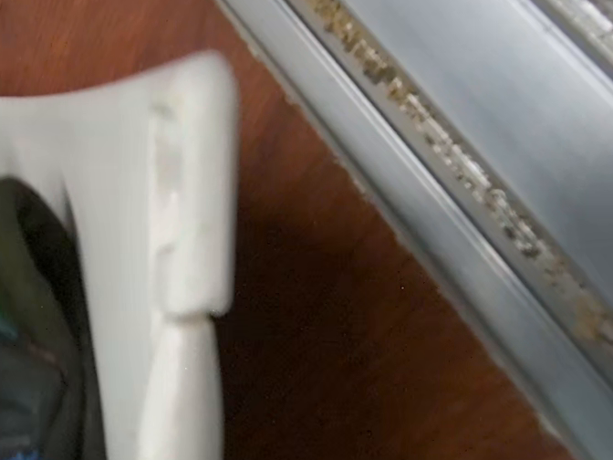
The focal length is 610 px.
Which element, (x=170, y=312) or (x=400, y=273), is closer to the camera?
(x=170, y=312)

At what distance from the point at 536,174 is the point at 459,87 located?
0.020 m

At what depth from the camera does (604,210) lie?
116 millimetres

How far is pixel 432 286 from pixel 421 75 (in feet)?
0.127

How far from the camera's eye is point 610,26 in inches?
4.40

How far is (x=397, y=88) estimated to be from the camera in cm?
13.2

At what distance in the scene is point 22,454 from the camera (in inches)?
3.59

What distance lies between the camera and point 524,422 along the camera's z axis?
0.422 ft

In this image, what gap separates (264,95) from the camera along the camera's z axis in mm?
150

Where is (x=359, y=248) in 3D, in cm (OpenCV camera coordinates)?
(1.0, 0.5, 14.2)

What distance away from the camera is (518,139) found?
12.2cm

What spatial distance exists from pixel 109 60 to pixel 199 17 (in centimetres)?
3.8

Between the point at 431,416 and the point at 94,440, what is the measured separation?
7.3 centimetres

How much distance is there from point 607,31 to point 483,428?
0.070 m

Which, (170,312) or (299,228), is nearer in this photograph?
(170,312)

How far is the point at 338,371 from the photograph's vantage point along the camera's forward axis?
150 mm

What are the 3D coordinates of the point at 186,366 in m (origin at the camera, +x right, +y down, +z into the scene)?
(-0.013, 0.014, 0.064)

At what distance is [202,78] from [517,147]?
73mm

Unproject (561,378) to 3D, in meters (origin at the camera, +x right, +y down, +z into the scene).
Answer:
(0.044, 0.026, 0.123)

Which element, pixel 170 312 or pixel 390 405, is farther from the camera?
pixel 390 405

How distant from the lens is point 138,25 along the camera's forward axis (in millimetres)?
169
